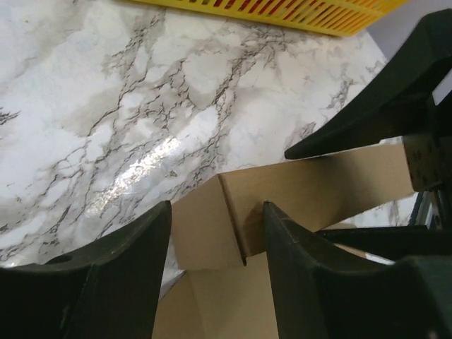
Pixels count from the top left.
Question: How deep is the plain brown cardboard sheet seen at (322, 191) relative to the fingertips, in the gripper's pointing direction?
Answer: 0.022m

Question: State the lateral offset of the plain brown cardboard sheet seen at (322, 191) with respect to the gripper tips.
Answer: Right: 0.066m

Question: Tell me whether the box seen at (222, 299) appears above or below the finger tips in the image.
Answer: Below

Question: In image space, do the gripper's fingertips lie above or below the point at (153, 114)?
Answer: Below

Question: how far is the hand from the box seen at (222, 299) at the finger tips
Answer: 0.113m

